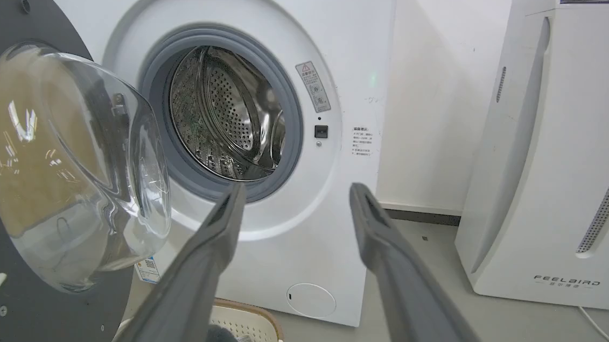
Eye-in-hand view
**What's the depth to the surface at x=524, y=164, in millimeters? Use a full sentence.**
The depth of the surface at x=524, y=164 is 560 millimeters.

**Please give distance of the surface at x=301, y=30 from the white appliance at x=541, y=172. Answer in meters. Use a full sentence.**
The direct distance between the surface at x=301, y=30 and the white appliance at x=541, y=172 works out to 0.527 meters.

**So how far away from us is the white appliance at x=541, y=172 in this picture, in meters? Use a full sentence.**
The white appliance at x=541, y=172 lies at roughly 0.521 meters from the camera.

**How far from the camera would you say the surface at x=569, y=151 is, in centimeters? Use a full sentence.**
The camera is separated from the surface at x=569, y=151 by 49.3 centimeters.

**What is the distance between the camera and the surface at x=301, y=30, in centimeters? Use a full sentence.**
The range from the camera to the surface at x=301, y=30 is 38.7 centimeters.

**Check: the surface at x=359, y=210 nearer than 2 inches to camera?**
No.

